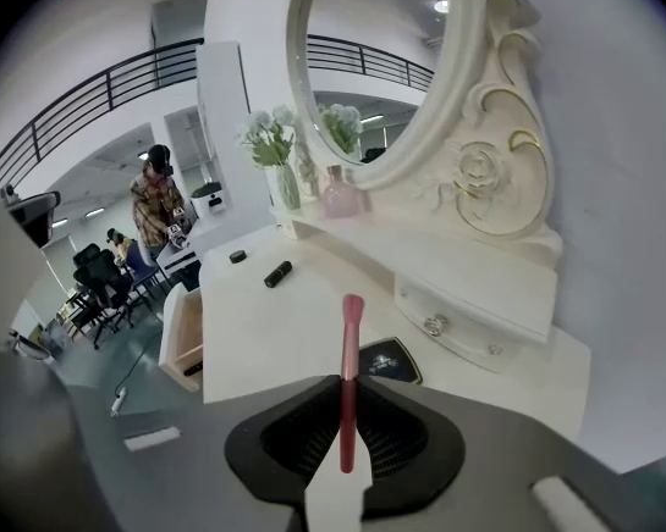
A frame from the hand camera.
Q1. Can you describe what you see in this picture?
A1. A gripper holds a pink makeup brush over a white vanity table with an ornate mirror, a vase of flowers and a few small items, while people and office chairs are visible in the room behind.

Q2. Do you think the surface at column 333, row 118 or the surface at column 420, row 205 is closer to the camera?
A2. The closer one is the surface at column 420, row 205.

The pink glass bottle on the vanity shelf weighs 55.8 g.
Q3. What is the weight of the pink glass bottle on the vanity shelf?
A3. The pink glass bottle weighs 55.8 g.

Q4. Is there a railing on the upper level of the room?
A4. Yes, a dark railing runs along the upper level.

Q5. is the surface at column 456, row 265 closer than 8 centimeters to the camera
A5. no

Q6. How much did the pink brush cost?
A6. Can't tell from the photo.

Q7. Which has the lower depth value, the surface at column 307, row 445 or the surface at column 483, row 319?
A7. That's the surface at column 307, row 445.

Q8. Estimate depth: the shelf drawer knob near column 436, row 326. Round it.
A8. The shelf drawer knob near column 436, row 326 sits about 18 centimeters away.

